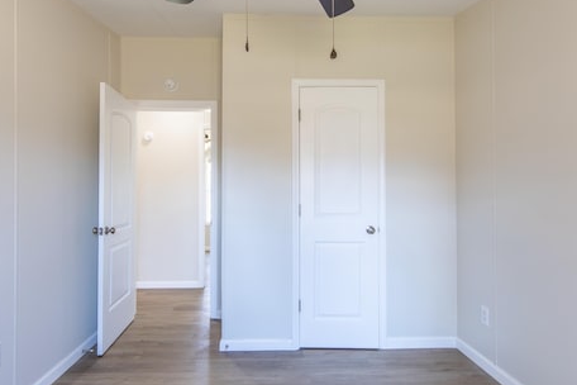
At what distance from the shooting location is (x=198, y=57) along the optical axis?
3513 mm

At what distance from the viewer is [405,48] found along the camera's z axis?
9.90 ft

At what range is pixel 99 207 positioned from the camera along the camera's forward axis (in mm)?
2789

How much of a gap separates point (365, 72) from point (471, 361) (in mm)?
2287

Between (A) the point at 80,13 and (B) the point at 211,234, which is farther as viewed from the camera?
(B) the point at 211,234

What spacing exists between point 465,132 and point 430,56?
26.1 inches

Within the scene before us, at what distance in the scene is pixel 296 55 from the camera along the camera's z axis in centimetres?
294

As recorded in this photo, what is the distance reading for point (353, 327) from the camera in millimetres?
3045

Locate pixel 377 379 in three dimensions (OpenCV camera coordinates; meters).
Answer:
(0.59, 1.24, 2.60)

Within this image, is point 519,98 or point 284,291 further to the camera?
point 284,291

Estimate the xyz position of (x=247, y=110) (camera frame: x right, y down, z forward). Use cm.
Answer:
(-32, -63, 292)

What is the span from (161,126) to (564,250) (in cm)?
413

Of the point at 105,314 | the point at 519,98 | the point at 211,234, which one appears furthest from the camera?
the point at 211,234

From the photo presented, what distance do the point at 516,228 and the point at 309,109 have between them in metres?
1.62

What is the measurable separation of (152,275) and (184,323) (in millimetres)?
1358

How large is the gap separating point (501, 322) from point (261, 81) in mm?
2362

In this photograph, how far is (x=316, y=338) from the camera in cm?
303

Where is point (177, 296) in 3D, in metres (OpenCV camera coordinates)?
(-1.26, 1.17, 4.30)

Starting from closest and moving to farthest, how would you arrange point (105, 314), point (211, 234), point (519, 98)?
point (519, 98)
point (105, 314)
point (211, 234)

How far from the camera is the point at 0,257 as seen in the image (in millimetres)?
2014

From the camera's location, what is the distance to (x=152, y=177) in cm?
463

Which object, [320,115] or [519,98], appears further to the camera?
[320,115]

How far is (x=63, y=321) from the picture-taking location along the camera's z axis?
2635 millimetres
